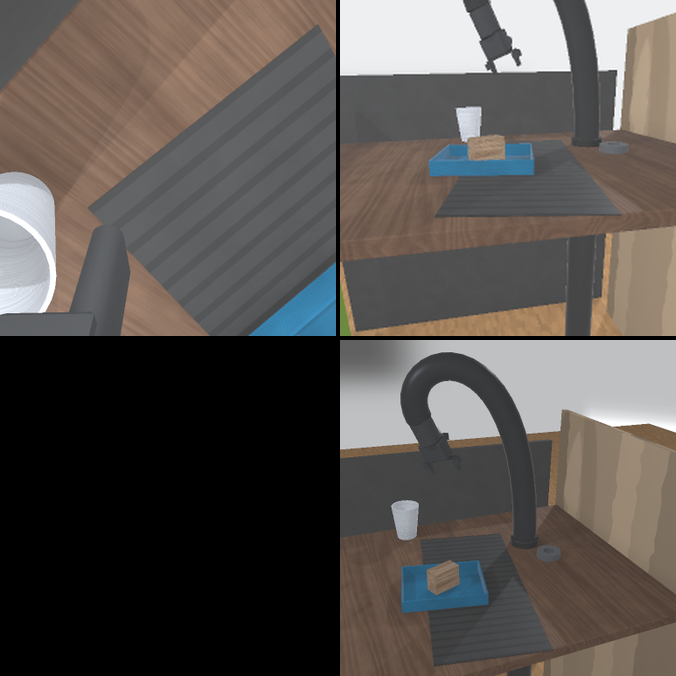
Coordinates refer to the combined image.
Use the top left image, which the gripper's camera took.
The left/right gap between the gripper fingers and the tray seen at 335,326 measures 0.133 m right.
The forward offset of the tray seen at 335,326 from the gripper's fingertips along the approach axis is 0.152 m.
